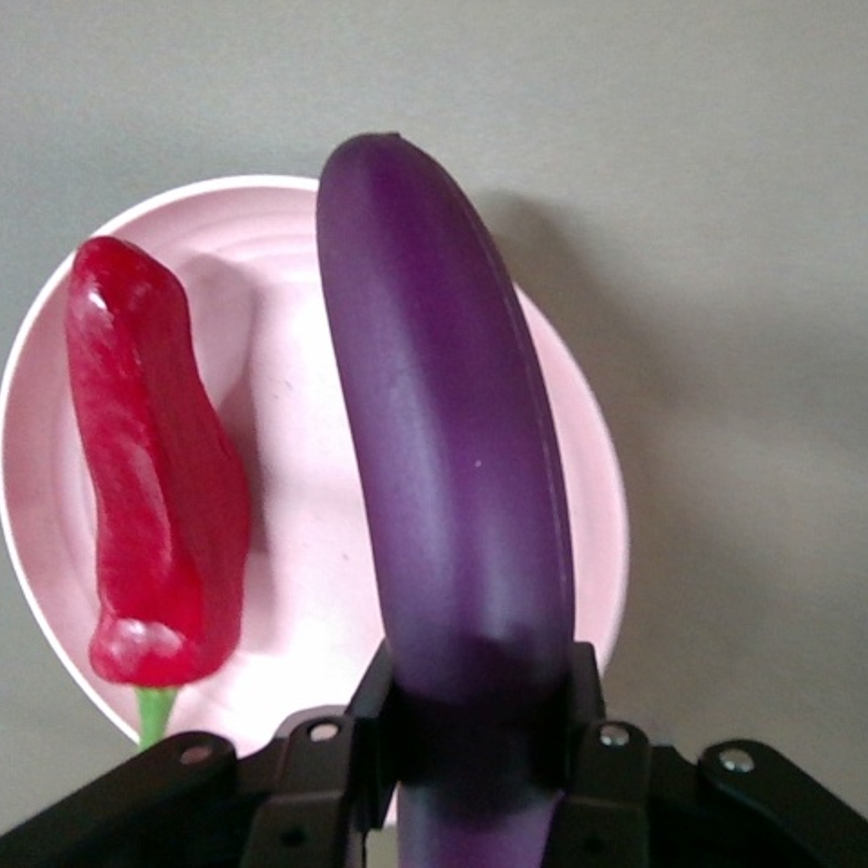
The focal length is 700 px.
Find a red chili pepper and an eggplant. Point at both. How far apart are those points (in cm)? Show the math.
Red chili pepper: at (154, 489), depth ≈ 18.9 cm
Eggplant: at (454, 471), depth ≈ 11.6 cm
Difference across the image ≈ 9.0 cm
Depth difference = 18.9 − 11.6 = 7.3 cm
Straight-line distance = √(difference across the image² + depth difference²) = √(9.0² + 7.3²) = 11.6 cm
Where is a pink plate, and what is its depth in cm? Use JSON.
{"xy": [590, 523], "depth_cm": 19.7}
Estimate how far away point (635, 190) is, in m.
0.190
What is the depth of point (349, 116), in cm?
20.1
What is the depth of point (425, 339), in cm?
11.6
